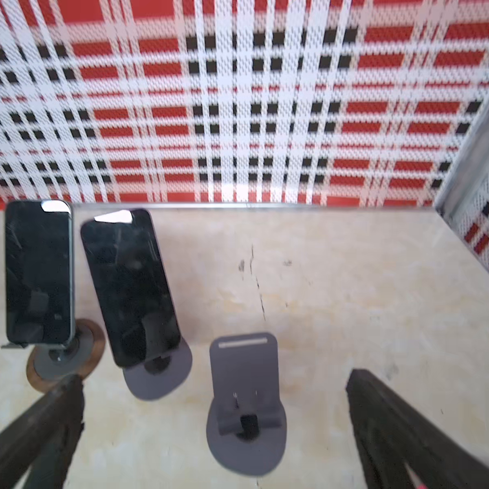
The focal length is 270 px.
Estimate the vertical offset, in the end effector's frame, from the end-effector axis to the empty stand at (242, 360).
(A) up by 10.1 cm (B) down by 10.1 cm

B

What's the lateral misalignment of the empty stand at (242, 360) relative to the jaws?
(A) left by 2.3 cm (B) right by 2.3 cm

B

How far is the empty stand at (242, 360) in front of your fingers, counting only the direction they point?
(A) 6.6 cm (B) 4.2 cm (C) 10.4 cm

C

